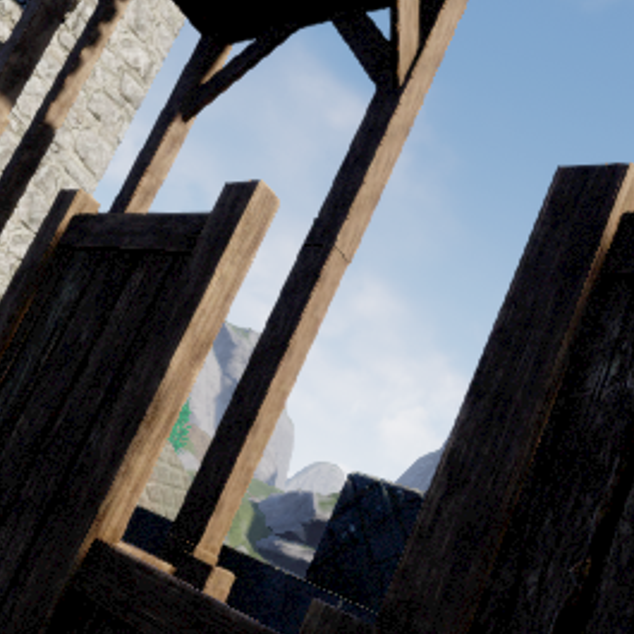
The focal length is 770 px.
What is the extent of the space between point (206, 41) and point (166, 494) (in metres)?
5.20

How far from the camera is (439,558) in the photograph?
5.10 feet

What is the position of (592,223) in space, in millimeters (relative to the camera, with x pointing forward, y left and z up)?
(1790, -557, 187)

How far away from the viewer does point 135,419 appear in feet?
7.24

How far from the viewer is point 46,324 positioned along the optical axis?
2.81 meters

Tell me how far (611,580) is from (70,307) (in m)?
2.04

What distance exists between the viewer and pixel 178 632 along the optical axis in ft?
5.83

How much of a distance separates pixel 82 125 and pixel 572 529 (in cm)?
1584

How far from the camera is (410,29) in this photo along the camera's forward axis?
268 inches

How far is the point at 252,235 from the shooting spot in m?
2.46

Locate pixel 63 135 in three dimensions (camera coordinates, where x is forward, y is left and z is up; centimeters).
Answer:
(1539, 528, 373)

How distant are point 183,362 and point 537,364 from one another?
3.41 ft

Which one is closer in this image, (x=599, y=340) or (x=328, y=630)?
(x=328, y=630)

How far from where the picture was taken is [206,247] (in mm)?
2446

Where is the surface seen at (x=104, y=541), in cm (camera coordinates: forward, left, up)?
(205, 61, -64)

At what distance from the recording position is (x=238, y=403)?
5.88 meters

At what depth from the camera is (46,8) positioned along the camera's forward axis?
718cm

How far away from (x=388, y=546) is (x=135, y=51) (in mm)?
13858

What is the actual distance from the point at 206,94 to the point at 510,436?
764 centimetres
